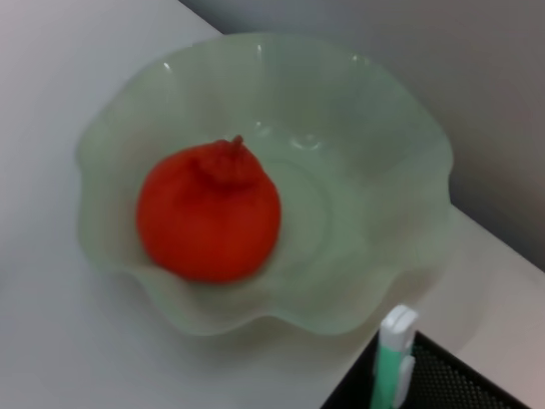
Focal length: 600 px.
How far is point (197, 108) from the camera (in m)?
0.406
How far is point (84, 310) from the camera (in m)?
0.358
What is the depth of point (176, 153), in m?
0.341
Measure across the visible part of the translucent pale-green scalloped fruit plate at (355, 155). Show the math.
True size ≈ 20.8 cm
Opposite edges: (82, 185), (447, 182)
Apparent size = √((447 − 82)² + (185 − 182)²) = 365 px
